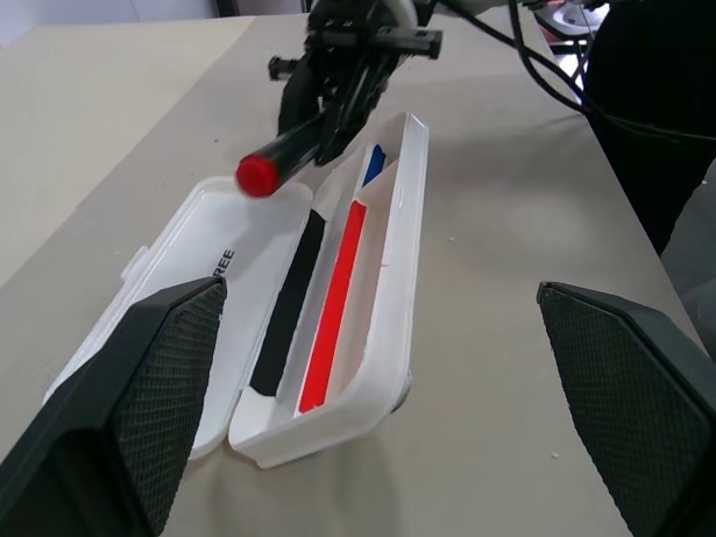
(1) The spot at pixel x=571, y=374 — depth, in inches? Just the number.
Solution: 3.5
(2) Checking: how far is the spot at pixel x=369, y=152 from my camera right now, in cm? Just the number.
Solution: 25.9
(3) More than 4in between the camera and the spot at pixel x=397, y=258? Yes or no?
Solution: yes
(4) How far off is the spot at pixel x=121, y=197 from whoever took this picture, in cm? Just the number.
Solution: 31.6
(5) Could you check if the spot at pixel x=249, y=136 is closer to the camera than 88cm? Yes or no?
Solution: yes
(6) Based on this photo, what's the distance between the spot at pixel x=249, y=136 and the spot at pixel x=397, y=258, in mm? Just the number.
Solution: 256
